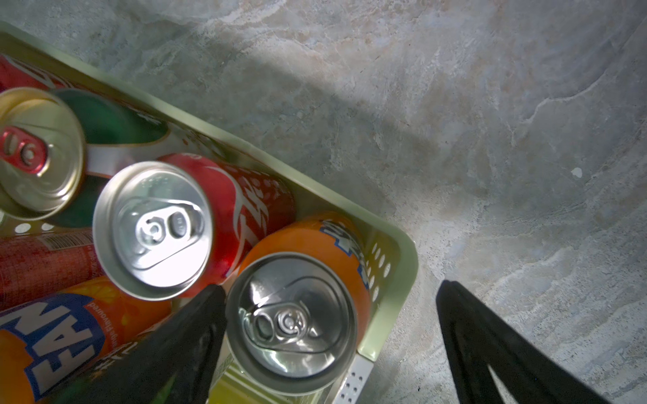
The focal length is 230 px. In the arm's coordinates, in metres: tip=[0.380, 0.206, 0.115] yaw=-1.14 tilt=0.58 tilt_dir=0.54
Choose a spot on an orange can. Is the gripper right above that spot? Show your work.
Orange can: at (290, 315)
Where the gripper would land: (339, 331)
Gap right in the picture ≈ -0.018 m
Gap up in the picture ≈ 0.009 m
Picture right, in the arm's axes = (cos(yaw), sin(yaw)) = (cos(-1.14), sin(-1.14)) = (0.418, -0.909)
Picture up, in the arm's axes = (-sin(yaw), cos(yaw)) = (0.909, 0.418)
Move = gap right · picture right + gap up · picture up = -0.018 · (0.418, -0.909) + 0.009 · (0.909, 0.418) = (0.001, 0.020) m
Target = tip + move = (0.380, 0.206) + (0.001, 0.020) = (0.381, 0.226) m
Distance to move = √(0.001² + 0.020²) = 0.02002 m
Lined up (within 0.02 m)? 0.02002 ≥ 0.02, so no
